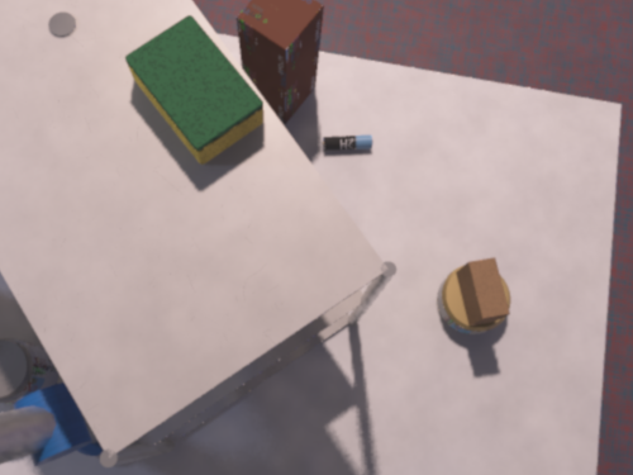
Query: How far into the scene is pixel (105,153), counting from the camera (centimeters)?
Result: Around 57.6 centimeters.
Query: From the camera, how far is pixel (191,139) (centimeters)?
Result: Pixel (191,139) sits about 54.4 centimeters away.
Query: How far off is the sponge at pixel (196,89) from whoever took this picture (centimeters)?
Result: Approximately 55.7 centimeters.
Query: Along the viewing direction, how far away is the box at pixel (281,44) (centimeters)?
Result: About 73.0 centimeters from the camera.
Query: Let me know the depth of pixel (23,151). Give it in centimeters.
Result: It's 57.3 centimeters away.
